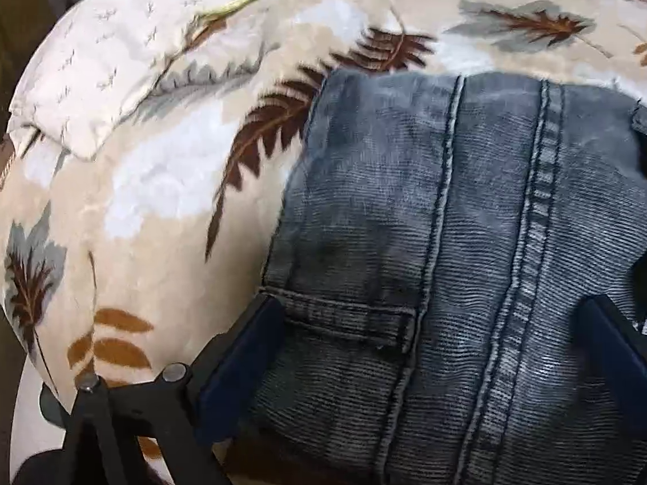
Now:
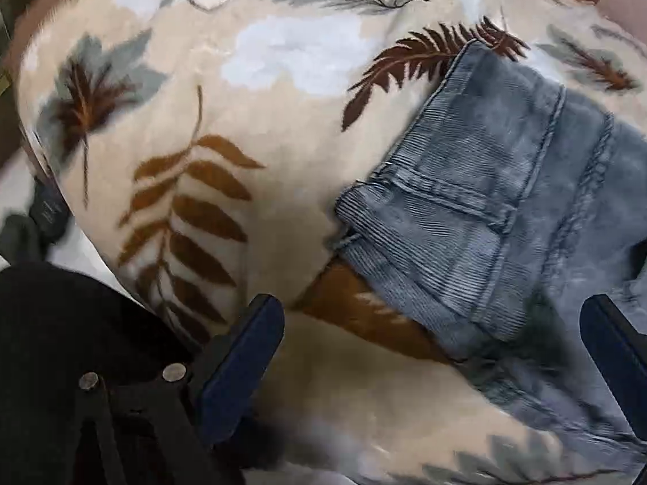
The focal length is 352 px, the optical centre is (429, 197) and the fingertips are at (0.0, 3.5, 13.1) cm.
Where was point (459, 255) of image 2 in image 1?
[337, 410]
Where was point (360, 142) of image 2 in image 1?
[228, 268]
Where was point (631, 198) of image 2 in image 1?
[606, 202]
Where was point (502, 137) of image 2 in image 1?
[379, 198]
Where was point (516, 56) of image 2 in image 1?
[422, 54]
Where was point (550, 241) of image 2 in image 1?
[487, 333]
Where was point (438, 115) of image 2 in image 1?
[300, 197]
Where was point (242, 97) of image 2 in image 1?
[121, 252]
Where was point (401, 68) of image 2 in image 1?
[253, 150]
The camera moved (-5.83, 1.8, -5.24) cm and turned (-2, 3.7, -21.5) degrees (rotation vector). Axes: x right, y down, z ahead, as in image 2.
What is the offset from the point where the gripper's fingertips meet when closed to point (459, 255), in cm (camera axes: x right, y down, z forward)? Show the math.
Match in image 1: (337, 410)
Lens distortion: too large to triangulate
Depth by eye ≈ 12.9 cm
Right of the camera = (x - centre x) * depth / focal length = (459 - 429) * 12.9 / 352 = 1.1 cm
Down from the camera = (y - centre y) * depth / focal length = (255 - 197) * 12.9 / 352 = 2.1 cm
From the fingertips = (right, down, depth) - fingertips = (1.1, 2.1, 12.9) - (0.0, 3.5, 13.1) = (1.1, -1.4, -0.2) cm
Is that point where the fingertips would close? maybe
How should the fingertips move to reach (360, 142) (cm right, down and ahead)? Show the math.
Match in image 1: (228, 268)
Lens distortion: too large to triangulate
Depth by eye ≈ 16.7 cm
Right of the camera = (x - centre x) * depth / focal length = (360 - 429) * 16.7 / 352 = -3.3 cm
Down from the camera = (y - centre y) * depth / focal length = (142 - 197) * 16.7 / 352 = -2.6 cm
From the fingertips = (right, down, depth) - fingertips = (-3.3, -2.6, 16.7) - (0.0, 3.5, 13.1) = (-3.3, -6.1, 3.6) cm
Is that point where the fingertips would close? no
